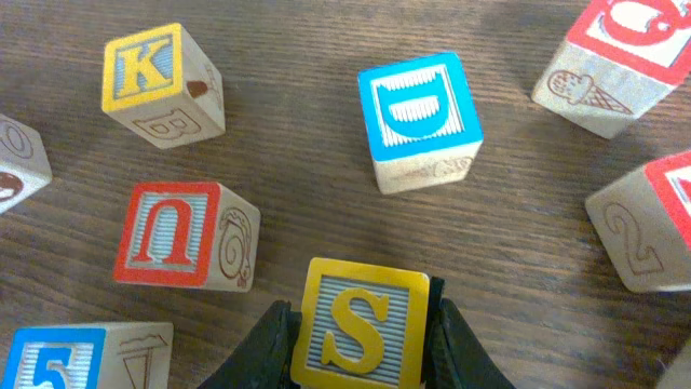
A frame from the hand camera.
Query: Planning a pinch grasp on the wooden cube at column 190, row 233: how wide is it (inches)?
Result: Just about 1.6 in.
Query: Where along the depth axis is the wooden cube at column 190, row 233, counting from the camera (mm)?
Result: Around 100 mm.
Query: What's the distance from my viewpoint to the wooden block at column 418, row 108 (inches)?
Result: Roughly 3.9 in.
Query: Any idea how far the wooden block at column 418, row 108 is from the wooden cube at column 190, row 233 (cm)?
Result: Close to 7.4 cm.
